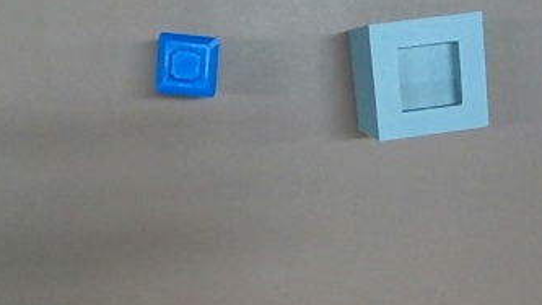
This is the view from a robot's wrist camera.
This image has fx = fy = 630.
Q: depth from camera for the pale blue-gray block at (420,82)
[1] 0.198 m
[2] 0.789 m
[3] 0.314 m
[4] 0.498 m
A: 4
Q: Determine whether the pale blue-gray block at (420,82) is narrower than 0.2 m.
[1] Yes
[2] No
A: 1
